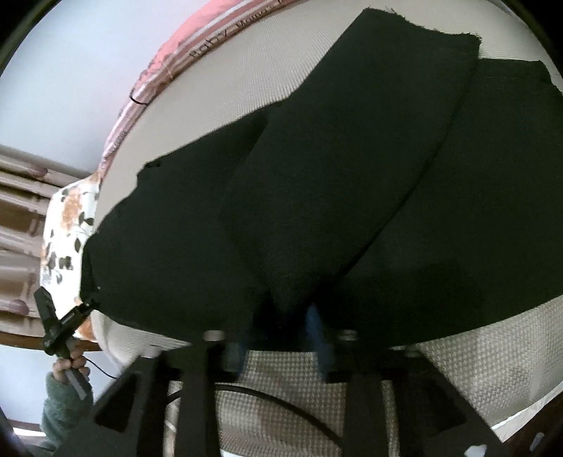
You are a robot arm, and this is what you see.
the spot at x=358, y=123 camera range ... 10 cm.
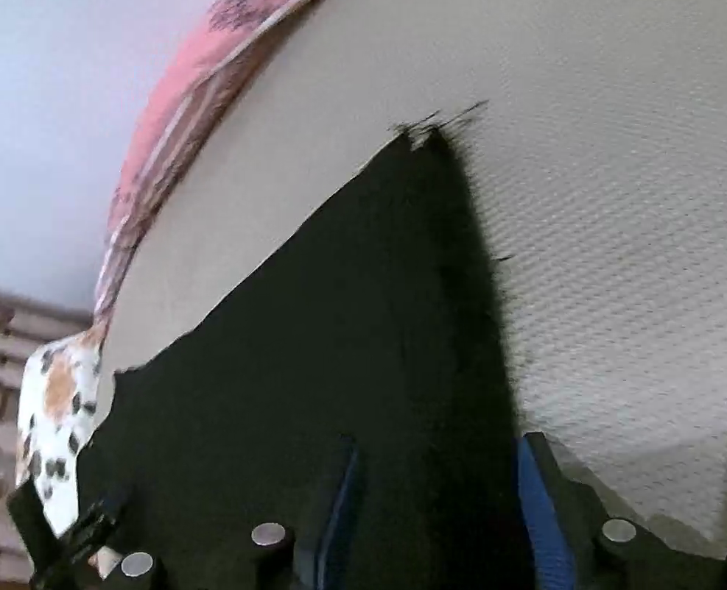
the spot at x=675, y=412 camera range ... 8 cm.
